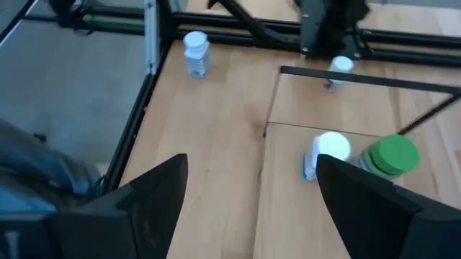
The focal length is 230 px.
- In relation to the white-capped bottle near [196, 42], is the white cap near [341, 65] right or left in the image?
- right
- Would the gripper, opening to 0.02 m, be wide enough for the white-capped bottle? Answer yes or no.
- no
